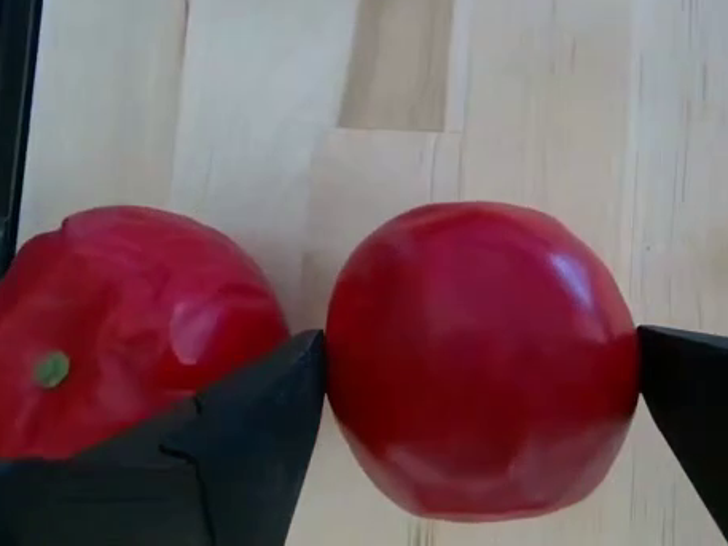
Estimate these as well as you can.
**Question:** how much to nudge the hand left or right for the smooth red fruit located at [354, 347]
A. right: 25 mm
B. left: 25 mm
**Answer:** B. left: 25 mm

